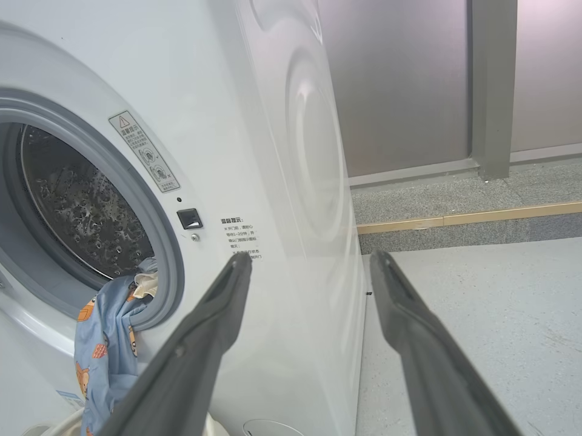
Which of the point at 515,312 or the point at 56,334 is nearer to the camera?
the point at 56,334

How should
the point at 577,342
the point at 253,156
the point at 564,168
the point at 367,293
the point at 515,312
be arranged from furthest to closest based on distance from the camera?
the point at 564,168, the point at 367,293, the point at 515,312, the point at 577,342, the point at 253,156

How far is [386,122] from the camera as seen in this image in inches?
43.79

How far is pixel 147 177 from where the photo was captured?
317 mm

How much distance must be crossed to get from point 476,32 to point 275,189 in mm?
1020

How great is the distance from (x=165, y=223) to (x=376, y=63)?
984 millimetres

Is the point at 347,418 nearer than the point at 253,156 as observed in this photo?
No

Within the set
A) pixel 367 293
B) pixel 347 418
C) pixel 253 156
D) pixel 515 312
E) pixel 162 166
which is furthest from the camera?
pixel 367 293

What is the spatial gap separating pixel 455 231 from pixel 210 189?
0.861 meters

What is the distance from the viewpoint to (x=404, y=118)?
1.090 metres

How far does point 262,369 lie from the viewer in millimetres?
387

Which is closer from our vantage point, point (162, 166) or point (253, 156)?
point (253, 156)

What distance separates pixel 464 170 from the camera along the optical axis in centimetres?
106.3

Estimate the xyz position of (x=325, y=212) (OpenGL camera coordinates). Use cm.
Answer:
(5.5, 0.9, -46.8)

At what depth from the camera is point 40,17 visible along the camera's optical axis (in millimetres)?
247

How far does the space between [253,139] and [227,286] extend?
0.621 feet

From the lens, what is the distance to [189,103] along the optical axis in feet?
0.816

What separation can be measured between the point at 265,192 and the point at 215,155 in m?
0.054

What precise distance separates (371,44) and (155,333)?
3.490 feet

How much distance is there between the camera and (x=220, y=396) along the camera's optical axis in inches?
17.36

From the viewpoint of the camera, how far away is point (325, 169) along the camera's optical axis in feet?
1.614

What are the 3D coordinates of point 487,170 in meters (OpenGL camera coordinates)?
(0.696, 0.169, -1.001)

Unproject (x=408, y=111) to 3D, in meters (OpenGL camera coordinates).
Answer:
(0.437, 0.397, -1.077)
